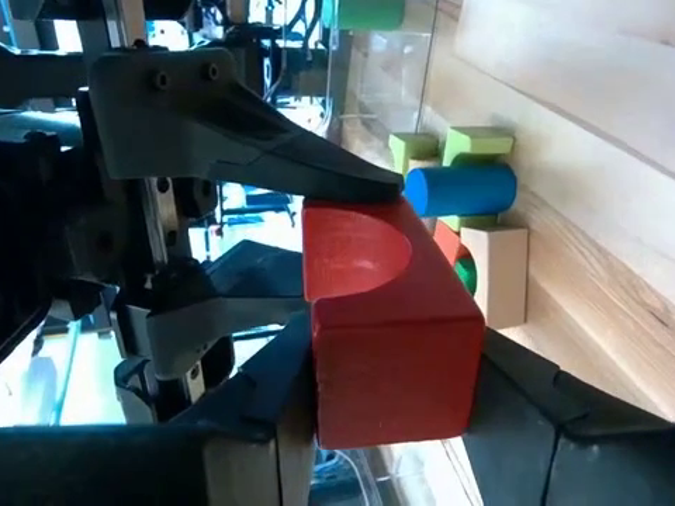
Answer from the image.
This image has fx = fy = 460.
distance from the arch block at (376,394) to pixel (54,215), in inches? 4.3
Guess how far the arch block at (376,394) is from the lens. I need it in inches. 3.2
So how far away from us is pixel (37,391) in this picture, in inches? 121.3
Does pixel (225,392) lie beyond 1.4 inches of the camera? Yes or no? Yes.
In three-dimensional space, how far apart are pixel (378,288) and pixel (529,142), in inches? 8.4
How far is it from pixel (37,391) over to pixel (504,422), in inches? 148.4
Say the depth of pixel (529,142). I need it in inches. 10.3
